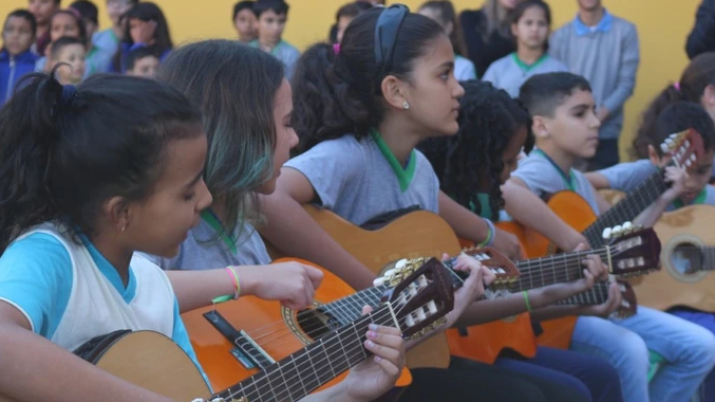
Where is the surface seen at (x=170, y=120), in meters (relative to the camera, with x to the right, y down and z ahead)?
(-0.36, -0.16, 2.30)

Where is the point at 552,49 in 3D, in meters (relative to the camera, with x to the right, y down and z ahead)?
(1.37, -1.06, 8.32)

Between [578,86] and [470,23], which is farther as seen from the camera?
[470,23]

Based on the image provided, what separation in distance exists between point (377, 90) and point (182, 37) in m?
6.50

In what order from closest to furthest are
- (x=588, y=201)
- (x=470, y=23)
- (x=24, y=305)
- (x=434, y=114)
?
(x=24, y=305) < (x=434, y=114) < (x=588, y=201) < (x=470, y=23)

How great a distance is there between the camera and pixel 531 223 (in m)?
4.39

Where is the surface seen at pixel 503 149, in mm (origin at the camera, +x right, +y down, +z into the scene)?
(524, -184, 4264)

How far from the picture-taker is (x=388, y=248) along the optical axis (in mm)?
3589

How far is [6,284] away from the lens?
2040 mm

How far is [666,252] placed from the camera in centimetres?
513

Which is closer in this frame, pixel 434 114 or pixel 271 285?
pixel 271 285

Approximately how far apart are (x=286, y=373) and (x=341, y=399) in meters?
0.19

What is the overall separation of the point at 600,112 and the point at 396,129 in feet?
14.4

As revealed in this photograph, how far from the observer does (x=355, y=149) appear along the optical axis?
12.1 ft

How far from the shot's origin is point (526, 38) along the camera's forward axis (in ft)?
25.1

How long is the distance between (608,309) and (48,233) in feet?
8.43

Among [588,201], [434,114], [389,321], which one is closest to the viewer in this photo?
[389,321]

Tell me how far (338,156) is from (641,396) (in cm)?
165

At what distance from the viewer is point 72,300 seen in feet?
7.12

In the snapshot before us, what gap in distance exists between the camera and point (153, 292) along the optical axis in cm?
245

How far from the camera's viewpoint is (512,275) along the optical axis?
3.53 meters

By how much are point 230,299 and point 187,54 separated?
682 millimetres

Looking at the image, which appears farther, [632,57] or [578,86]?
[632,57]
